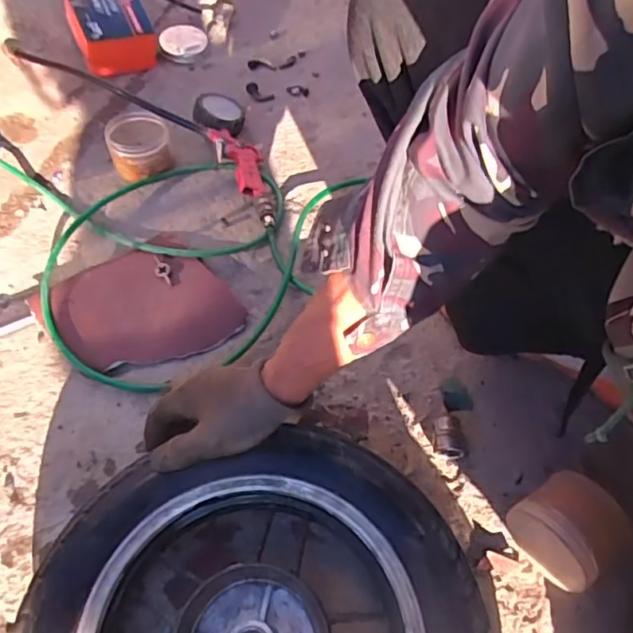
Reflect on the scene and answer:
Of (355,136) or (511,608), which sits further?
(355,136)

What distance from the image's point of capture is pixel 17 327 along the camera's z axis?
2.190ft

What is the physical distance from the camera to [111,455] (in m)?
0.595

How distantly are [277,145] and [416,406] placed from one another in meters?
0.457

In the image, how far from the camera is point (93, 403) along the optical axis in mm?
627

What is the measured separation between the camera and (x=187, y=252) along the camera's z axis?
0.726 metres

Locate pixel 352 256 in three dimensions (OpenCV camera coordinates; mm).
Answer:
(25, -42, 408)

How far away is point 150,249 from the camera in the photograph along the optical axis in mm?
726

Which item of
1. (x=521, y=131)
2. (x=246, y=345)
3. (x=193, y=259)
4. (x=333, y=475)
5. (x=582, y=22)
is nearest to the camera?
(x=582, y=22)

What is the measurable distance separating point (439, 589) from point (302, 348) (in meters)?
0.222

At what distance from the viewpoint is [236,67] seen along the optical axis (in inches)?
38.29

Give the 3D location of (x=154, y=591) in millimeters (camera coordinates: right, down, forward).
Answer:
(-148, 252, 521)

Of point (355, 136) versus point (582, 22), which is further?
point (355, 136)

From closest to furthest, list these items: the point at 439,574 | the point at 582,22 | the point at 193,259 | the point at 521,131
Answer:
the point at 582,22, the point at 521,131, the point at 439,574, the point at 193,259

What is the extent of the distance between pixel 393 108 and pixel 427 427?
1.101 ft

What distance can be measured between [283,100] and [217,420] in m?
0.617

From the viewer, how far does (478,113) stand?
307mm

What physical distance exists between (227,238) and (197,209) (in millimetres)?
71

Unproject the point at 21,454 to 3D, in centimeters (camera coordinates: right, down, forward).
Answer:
(-30.7, 14.3, 59.3)

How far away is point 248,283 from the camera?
720mm

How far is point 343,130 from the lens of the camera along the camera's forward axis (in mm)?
875

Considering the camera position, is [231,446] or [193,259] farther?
[193,259]

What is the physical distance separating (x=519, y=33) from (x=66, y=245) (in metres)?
0.626
